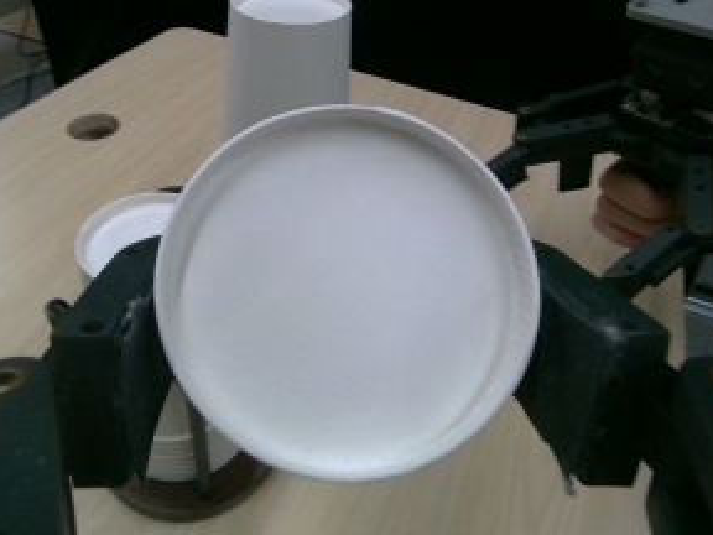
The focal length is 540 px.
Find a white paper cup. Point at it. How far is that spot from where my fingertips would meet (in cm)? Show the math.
Where the fingertips would meet: at (328, 273), depth ≈ 11.4 cm
White paper cup: at (288, 16), depth ≈ 22.5 cm
Forward = object depth − fingertip depth = 22.5 − 11.4 = 11.1 cm
Right of the fingertips ≈ -0.7 cm
Down from the fingertips ≈ -10.1 cm
Straight-line distance = √(forward² + right² + down²) = √(11.1² + (-0.7)² + (-10.1)²) = 15.0 cm
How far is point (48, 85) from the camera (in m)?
1.919
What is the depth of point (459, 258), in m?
0.080
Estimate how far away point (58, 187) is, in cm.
44.8
